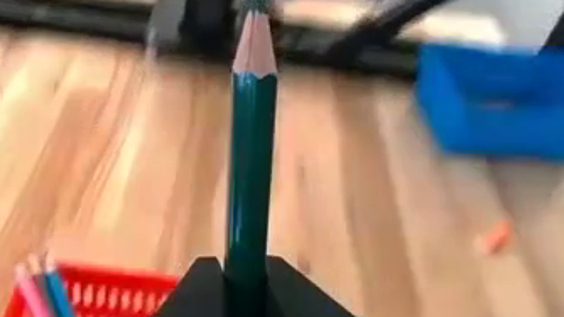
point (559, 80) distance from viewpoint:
57.4 cm
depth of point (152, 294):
29.3 cm
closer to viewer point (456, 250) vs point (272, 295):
point (272, 295)
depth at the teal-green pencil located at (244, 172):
8.7 cm
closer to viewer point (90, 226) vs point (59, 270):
point (59, 270)
